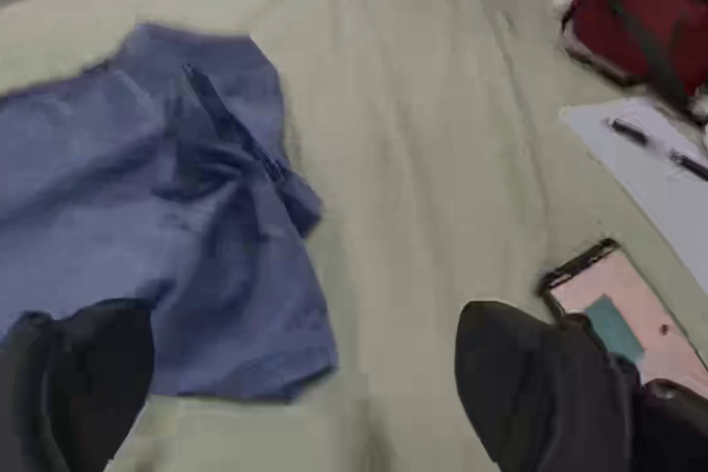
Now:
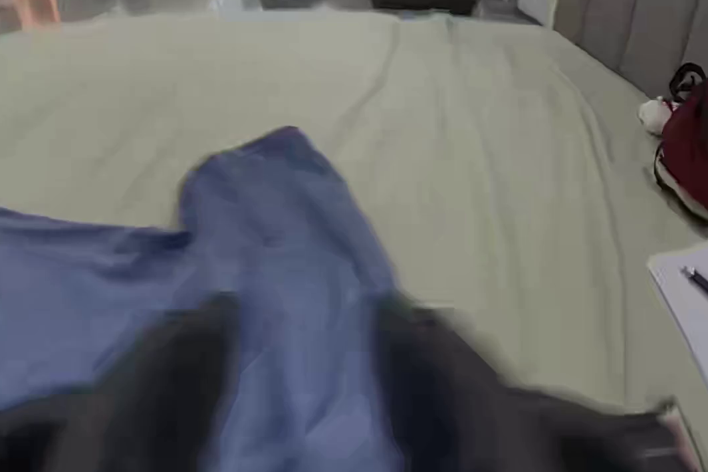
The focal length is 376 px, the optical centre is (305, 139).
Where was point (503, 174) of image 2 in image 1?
[394, 55]
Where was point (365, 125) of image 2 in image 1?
[255, 34]
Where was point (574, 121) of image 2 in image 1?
[475, 8]
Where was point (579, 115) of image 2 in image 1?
[481, 4]
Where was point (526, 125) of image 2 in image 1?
[421, 15]
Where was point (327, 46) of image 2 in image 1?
out of view
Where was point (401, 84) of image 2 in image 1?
out of view
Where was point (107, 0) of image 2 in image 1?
out of view
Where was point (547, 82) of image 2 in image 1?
out of view
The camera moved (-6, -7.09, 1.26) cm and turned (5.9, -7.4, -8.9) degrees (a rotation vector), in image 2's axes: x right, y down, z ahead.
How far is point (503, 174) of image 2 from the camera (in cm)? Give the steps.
In image 1: (394, 55)
Lens distortion: too large to triangulate
Estimated depth ≈ 38.0 cm
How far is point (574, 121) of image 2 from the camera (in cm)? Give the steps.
In image 1: (475, 8)
Lens distortion: too large to triangulate
Estimated depth ≈ 47.2 cm
